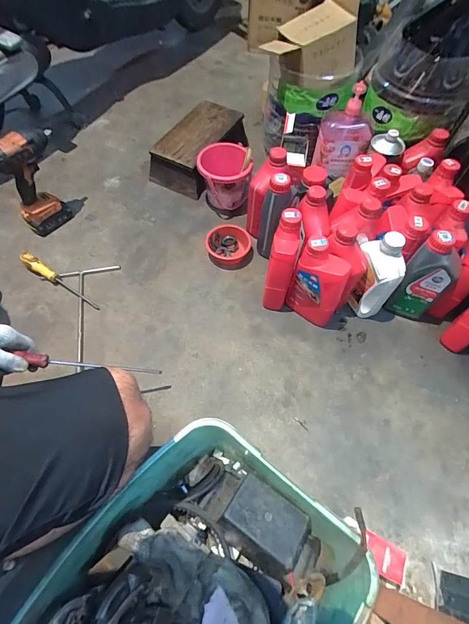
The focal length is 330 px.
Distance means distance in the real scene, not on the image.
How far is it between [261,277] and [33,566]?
73.3 centimetres

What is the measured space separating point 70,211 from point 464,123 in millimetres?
1110

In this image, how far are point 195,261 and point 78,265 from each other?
12.17 inches

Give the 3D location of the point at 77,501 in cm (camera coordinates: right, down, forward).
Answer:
(-15.8, 19.1, 33.3)

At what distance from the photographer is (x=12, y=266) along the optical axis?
0.871m

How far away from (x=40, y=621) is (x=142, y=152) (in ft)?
3.791

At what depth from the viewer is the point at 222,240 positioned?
91.6 cm

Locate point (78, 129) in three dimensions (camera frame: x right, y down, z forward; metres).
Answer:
(-0.562, -0.660, 1.193)

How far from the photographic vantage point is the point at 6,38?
826 millimetres

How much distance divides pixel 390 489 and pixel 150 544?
450 mm

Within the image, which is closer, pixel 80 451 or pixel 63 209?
pixel 80 451

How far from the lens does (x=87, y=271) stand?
33.89 inches

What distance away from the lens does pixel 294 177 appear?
3.000ft

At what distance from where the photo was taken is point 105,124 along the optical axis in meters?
1.240

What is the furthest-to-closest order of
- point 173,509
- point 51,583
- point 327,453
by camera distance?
1. point 327,453
2. point 173,509
3. point 51,583

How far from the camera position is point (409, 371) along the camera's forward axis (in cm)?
75.9

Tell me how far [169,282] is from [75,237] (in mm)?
315

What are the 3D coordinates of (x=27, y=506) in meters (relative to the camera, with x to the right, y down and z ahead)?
(-0.196, 0.185, 0.313)

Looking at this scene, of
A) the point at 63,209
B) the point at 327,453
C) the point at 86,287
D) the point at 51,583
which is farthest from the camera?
the point at 63,209

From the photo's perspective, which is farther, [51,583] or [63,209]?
[63,209]

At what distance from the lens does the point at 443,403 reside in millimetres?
723

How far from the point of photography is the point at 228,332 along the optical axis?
2.617 ft

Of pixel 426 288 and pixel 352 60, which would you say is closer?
pixel 426 288
